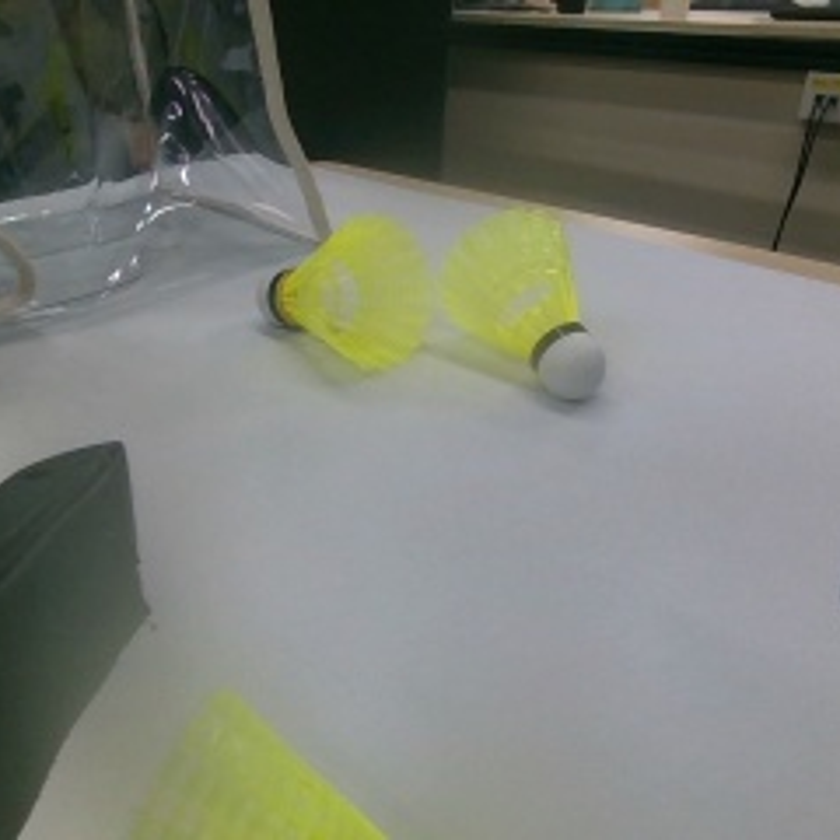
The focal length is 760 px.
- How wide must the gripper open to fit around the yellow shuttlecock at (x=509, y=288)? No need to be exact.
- 0.05 meters
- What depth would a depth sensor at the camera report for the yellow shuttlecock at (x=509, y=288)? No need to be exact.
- 0.31 meters
